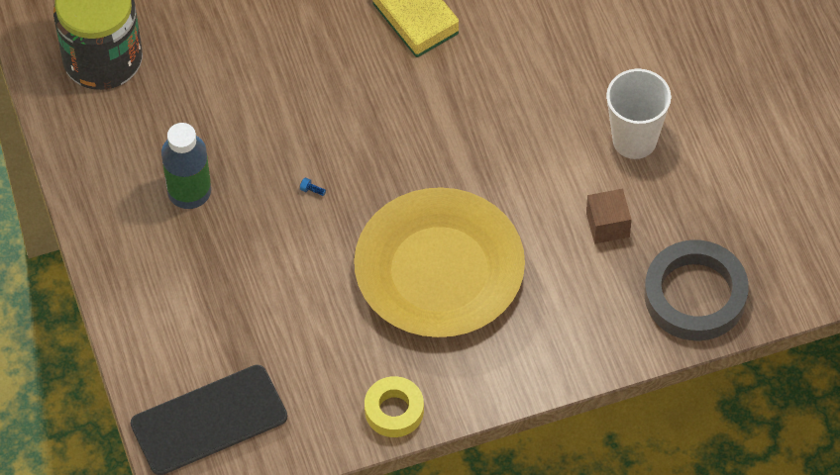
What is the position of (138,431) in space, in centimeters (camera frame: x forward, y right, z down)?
(344.0, -29.5, 20.4)

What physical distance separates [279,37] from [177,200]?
244mm

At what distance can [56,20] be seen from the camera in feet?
11.749

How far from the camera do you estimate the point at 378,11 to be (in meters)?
3.702

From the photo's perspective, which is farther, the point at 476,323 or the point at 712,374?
the point at 712,374

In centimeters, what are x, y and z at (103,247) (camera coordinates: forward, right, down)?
(355.8, -34.3, 1.1)

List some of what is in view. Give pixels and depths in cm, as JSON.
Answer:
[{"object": "plate", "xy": [439, 262], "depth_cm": 354.0}]

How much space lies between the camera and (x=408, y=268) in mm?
3537

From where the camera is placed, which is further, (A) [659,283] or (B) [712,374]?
(B) [712,374]

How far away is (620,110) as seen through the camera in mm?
3597

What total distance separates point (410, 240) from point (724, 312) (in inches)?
13.73

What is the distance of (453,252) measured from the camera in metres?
3.546

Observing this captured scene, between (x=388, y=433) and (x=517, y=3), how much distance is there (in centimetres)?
56.1

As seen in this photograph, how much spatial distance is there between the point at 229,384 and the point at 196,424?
0.057 meters

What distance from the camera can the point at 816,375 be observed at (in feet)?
13.912

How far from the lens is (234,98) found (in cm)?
364.9

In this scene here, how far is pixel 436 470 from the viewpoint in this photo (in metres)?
4.180
